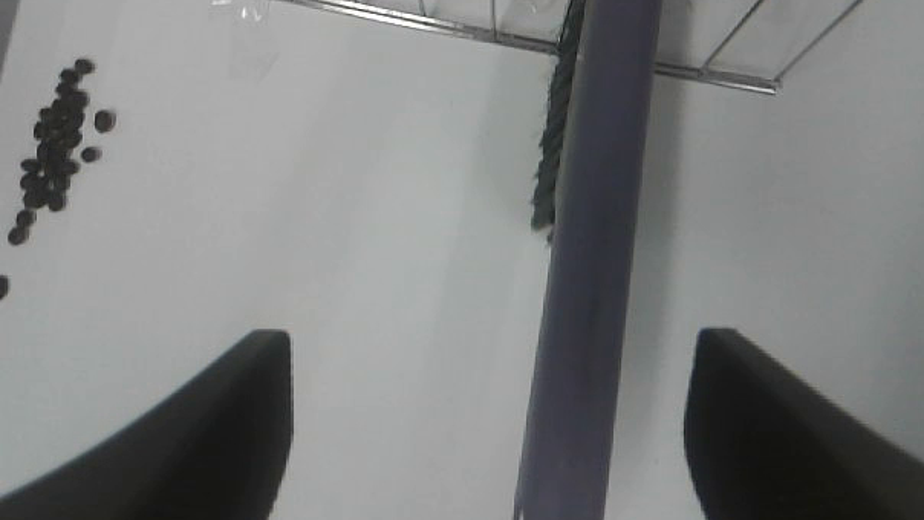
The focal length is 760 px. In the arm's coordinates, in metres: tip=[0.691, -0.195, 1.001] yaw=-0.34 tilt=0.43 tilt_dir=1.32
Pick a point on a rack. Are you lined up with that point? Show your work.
Rack: pixel (392, 16)
Where the gripper would land: (498, 279)
Gap right in the picture ≈ -0.057 m
Gap up in the picture ≈ 0.139 m
Picture right, in the arm's axes = (cos(yaw), sin(yaw)) = (cos(-0.34), sin(-0.34)) = (0.943, -0.333)
Picture up, in the arm's axes = (-sin(yaw), cos(yaw)) = (0.333, 0.943)
Move = gap right · picture right + gap up · picture up = -0.057 · (0.943, -0.333) + 0.139 · (0.333, 0.943) = (-0.007, 0.150) m
Goal = tip + move = (0.691, -0.195) + (-0.007, 0.150) = (0.684, -0.045) m
Length of the move = √((-0.007)² + 0.150²) = 0.150 m
Lined up (within 0.02 m)? 0.150 ≥ 0.02, so no
